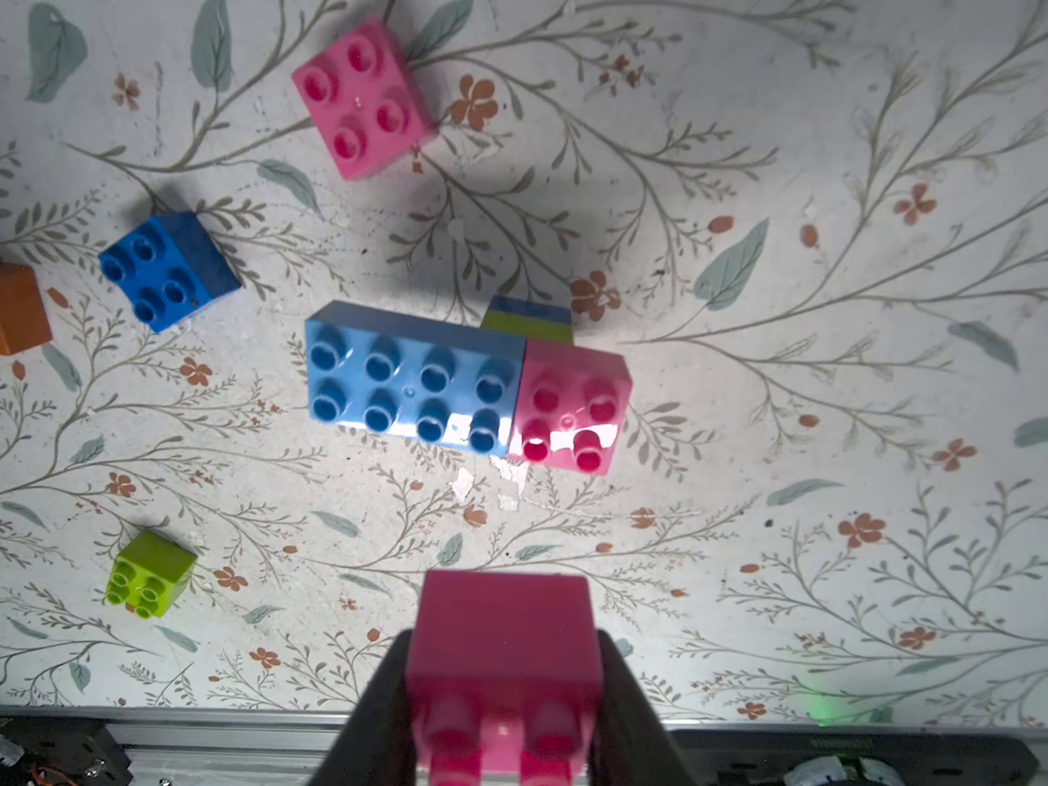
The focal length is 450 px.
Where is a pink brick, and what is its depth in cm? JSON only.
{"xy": [502, 664], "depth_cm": 7.3}
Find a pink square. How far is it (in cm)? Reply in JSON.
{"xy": [354, 82], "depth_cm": 13.8}
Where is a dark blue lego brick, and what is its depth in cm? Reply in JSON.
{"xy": [165, 265], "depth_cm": 16.7}
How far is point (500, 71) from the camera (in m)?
0.149
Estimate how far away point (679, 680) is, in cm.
26.3
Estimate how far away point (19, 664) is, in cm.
31.6
